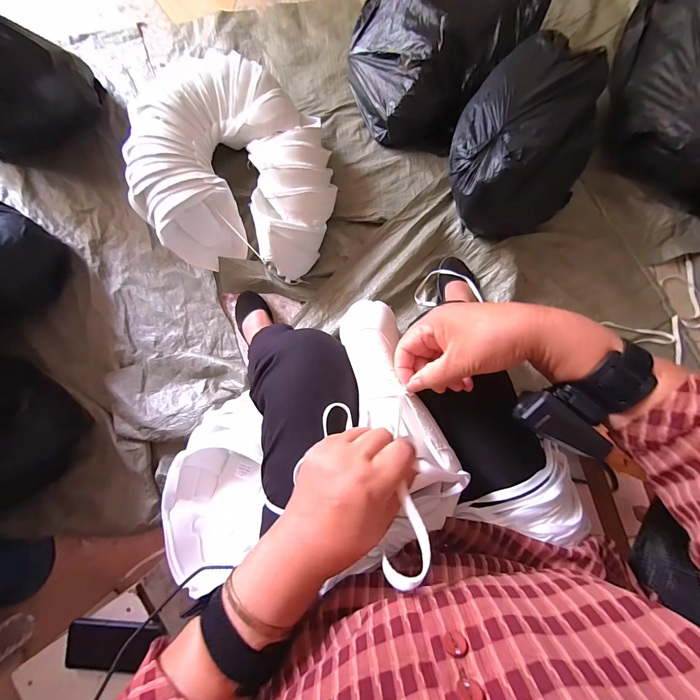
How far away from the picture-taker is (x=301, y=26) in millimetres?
921

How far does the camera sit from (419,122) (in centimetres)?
80.6

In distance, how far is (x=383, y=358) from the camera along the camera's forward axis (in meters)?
0.319

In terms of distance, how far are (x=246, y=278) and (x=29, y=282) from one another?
521 millimetres

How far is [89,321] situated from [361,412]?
0.897 m

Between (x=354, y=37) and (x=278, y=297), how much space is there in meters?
0.679

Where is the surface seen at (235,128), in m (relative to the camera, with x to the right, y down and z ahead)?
(-0.268, -0.520, 0.742)

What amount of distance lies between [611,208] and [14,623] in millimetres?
1793

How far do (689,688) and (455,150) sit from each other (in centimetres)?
76.8

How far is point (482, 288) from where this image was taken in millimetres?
823

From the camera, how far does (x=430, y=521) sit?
31.4cm

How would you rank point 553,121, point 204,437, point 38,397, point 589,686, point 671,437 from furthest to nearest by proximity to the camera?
point 38,397, point 553,121, point 204,437, point 671,437, point 589,686

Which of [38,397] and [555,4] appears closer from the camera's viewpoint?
[38,397]

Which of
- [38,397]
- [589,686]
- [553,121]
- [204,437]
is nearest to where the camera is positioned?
[589,686]

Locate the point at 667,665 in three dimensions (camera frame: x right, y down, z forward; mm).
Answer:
(158, 157, 157)

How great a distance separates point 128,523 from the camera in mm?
764

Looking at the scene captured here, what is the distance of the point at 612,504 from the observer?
532 mm

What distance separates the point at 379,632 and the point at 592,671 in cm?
11.0

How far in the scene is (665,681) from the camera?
0.152 m

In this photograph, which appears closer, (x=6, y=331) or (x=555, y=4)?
(x=6, y=331)

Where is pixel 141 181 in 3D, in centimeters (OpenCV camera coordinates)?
(-48.2, -39.0, 73.0)

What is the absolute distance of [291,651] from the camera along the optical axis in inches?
9.36
